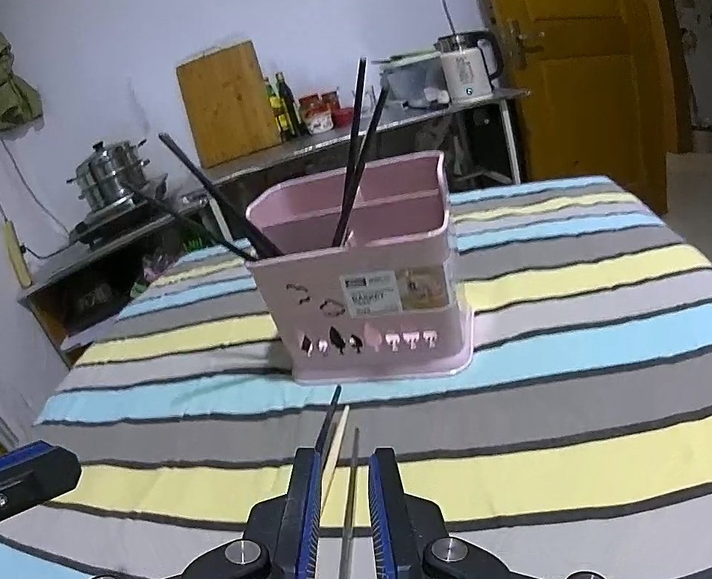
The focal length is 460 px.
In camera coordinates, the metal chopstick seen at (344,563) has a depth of 8 inches.
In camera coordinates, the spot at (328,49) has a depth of 63 inches.
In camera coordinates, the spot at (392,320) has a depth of 12 inches.
